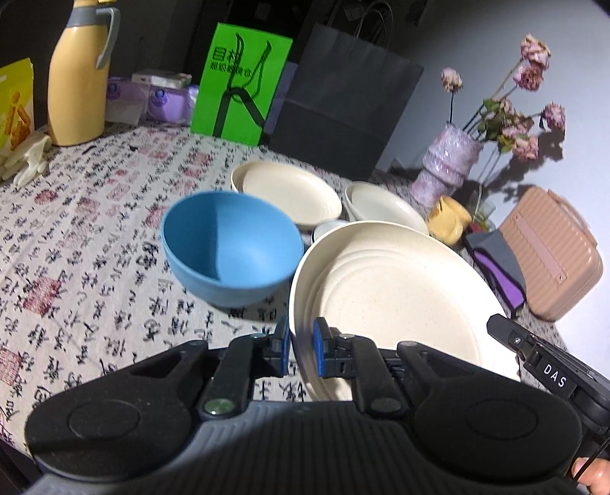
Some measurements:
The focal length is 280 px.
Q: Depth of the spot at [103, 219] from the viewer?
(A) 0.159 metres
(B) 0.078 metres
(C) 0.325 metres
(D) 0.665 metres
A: (C) 0.325 metres
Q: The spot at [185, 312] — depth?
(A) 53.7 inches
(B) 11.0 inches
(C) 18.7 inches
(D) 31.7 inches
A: (B) 11.0 inches
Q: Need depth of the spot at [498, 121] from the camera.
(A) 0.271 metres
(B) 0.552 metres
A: (B) 0.552 metres
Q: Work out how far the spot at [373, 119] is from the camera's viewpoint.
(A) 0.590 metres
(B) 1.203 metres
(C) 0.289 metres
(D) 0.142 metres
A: (A) 0.590 metres
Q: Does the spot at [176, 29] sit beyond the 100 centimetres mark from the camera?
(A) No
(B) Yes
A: (B) Yes
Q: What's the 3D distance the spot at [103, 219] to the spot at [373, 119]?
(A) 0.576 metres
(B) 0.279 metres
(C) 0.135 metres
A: (A) 0.576 metres
